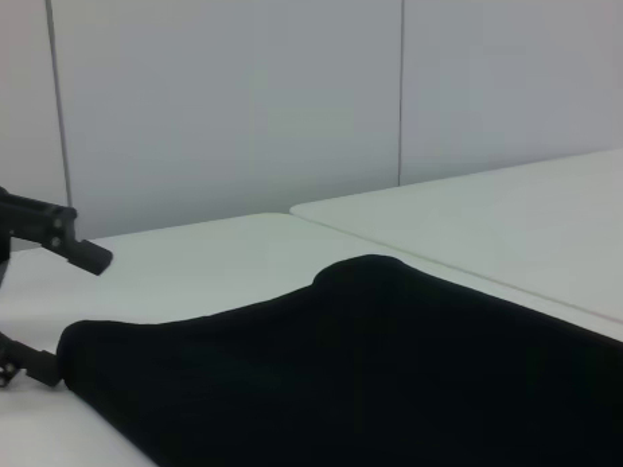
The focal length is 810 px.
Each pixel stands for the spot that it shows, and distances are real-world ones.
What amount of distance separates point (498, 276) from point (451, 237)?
0.383 ft

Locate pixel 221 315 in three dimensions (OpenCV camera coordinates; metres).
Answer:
(-0.056, 0.051, 0.502)

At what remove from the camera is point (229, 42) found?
0.814 metres

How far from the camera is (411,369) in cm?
44.2

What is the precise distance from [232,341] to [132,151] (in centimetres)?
37.6

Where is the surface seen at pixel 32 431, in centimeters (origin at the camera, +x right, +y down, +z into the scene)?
(-13.4, 9.5, 38.7)

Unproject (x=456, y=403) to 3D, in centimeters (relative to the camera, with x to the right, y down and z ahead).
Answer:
(7.2, 8.5, 41.0)

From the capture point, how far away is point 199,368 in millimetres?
437

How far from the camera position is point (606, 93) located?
1.095 m

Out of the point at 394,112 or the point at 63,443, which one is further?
the point at 394,112

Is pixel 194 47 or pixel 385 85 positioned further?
pixel 385 85

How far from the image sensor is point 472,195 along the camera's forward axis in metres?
0.892

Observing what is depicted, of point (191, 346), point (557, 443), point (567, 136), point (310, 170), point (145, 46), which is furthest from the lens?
point (567, 136)

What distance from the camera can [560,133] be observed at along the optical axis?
1075 mm

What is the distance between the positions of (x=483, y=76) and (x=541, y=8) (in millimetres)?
110

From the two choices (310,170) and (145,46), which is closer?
(145,46)

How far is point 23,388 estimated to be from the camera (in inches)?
17.16

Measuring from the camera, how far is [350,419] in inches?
15.31

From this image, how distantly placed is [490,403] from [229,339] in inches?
5.95

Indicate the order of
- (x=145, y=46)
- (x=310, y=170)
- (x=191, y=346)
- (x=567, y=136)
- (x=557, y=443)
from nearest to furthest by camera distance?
(x=557, y=443), (x=191, y=346), (x=145, y=46), (x=310, y=170), (x=567, y=136)

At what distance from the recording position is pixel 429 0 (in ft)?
3.021

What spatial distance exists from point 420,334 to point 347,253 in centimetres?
21.7

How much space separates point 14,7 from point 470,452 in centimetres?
55.8
